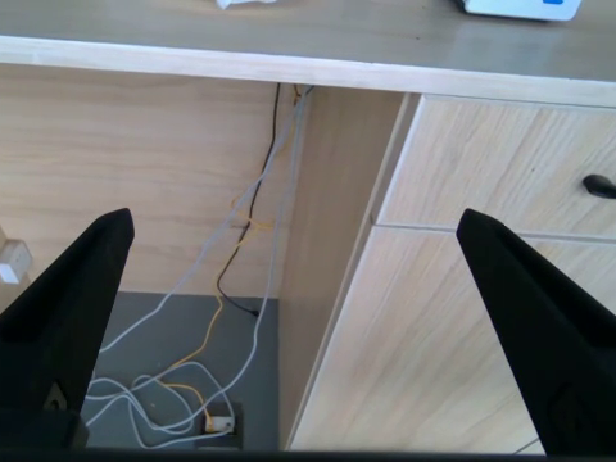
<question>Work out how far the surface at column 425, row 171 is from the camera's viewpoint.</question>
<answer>Approx. 34.2 cm</answer>
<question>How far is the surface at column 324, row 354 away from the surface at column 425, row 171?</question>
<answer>Approx. 30.4 cm</answer>
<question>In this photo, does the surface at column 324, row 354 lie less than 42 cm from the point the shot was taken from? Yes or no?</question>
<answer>No</answer>
